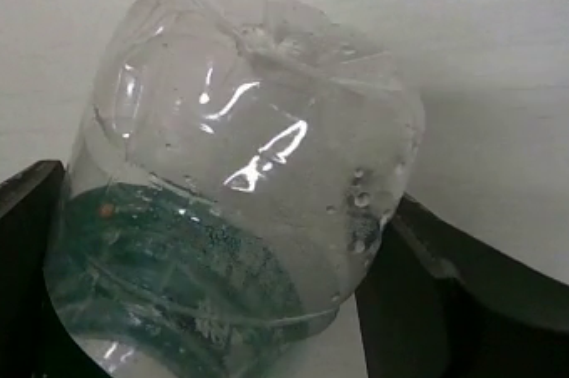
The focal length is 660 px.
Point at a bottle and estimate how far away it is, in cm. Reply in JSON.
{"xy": [250, 136], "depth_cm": 11.6}
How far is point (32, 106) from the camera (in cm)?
25.3
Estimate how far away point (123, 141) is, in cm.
12.3
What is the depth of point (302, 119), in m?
0.117
